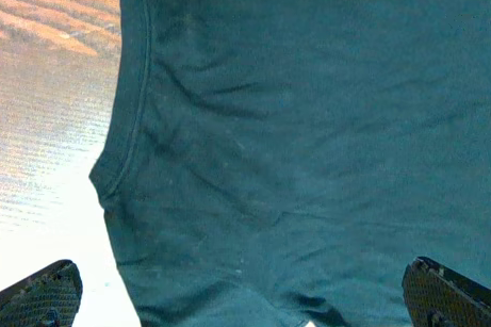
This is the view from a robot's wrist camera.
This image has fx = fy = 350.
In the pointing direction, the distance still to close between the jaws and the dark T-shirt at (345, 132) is 8 inches.
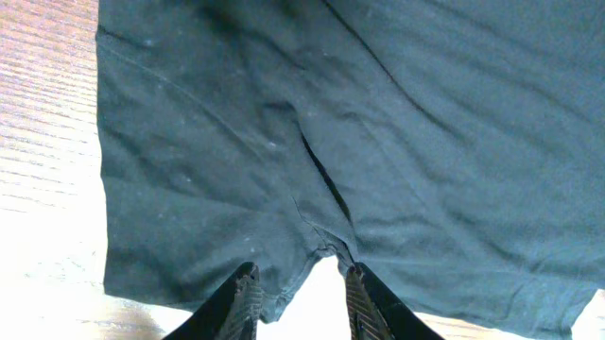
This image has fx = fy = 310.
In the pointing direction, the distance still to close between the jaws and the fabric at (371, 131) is 5 inches.
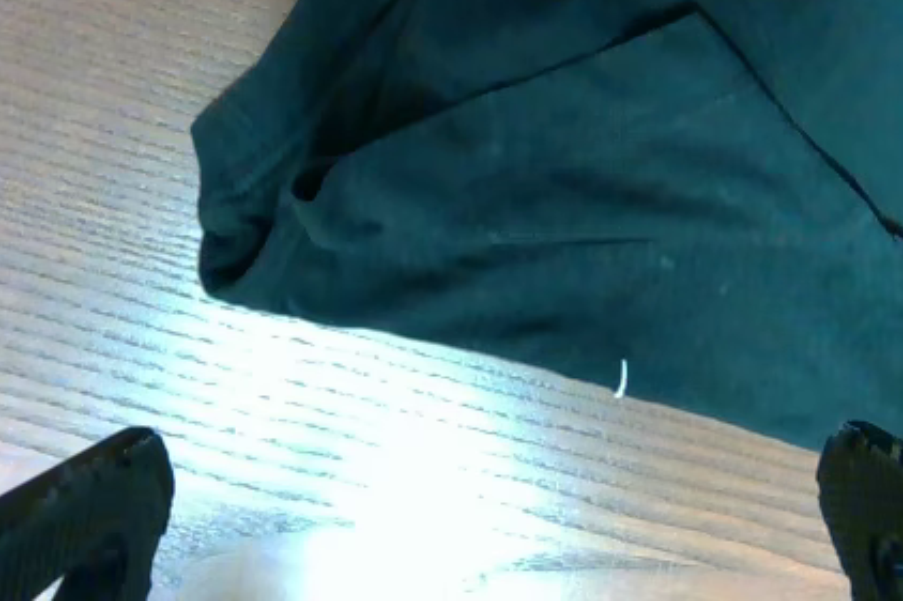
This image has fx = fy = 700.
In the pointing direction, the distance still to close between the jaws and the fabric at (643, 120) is 5 inches.
